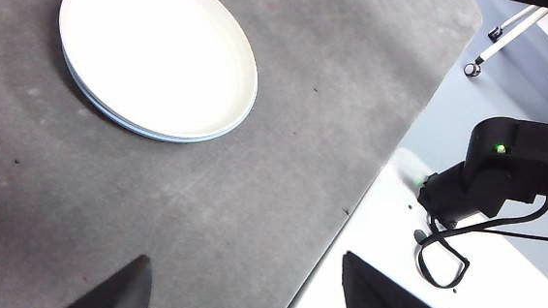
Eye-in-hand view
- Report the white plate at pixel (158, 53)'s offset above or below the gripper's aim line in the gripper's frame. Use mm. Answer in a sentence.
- The white plate at pixel (158, 53) is 14 mm up.
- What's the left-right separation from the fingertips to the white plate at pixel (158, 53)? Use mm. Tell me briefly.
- Approximately 96 mm to the left.
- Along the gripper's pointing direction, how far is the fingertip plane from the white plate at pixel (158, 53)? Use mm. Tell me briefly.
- Around 369 mm to go.
